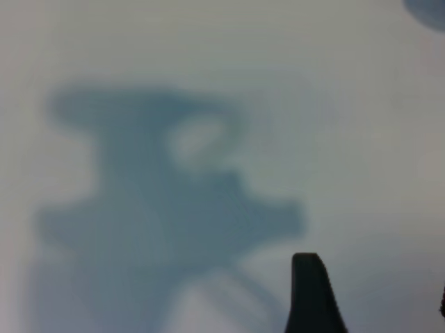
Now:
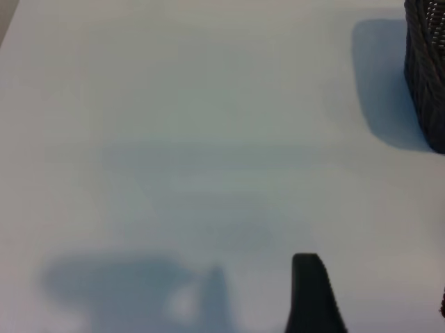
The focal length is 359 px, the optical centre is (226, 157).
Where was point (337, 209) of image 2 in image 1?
[360, 146]
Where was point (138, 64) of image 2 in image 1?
out of view
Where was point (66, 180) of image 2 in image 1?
[35, 107]
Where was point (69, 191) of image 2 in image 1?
[40, 122]
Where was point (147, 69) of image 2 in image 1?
out of view
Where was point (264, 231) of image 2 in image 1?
[272, 172]
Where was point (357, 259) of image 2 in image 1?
[377, 205]
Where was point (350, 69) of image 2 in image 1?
out of view
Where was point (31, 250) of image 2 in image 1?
[6, 192]
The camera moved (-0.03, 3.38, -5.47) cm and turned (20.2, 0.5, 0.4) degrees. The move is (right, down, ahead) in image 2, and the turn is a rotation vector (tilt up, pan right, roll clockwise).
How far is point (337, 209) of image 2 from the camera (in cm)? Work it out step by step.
In image 1: (360, 146)
Lens distortion: small
Corrected for the turn = (360, 146) rotated by (-20.2, -0.5, -0.4) degrees = (364, 276)
Shift in y = 276 − 209 = 67 px
Pixels from centre = 276 − 157 = 119 px
Depth = (focal length × move down − pixels from centre × move ahead) / shift = (359 × 3.38 − 119 × (-5.47)) / 67 = (1213.42 − (-650.93)) / 67 = 1864.35 / 67 = 27.8 cm
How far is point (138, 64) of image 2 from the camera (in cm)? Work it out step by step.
In image 1: out of view, so can't triangulate
Depth by eye ≈ 35.9 cm
